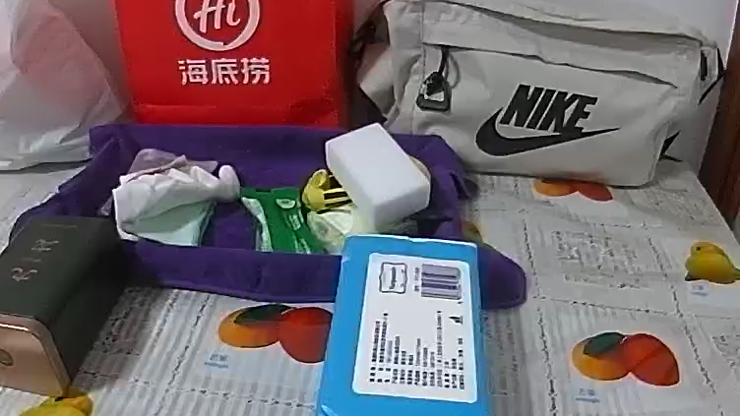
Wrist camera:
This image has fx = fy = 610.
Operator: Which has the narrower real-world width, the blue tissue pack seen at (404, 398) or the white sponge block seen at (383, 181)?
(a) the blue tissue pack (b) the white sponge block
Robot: b
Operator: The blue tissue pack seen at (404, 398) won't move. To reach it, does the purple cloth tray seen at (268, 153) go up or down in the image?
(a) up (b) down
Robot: b
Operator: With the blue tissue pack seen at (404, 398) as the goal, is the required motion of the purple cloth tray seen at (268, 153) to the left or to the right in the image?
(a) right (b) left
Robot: a
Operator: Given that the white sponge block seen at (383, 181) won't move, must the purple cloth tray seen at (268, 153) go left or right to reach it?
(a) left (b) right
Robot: b
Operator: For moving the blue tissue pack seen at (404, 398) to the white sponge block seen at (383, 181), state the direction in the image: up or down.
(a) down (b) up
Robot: b
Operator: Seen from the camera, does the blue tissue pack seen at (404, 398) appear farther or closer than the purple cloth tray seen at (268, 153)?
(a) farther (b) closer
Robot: b
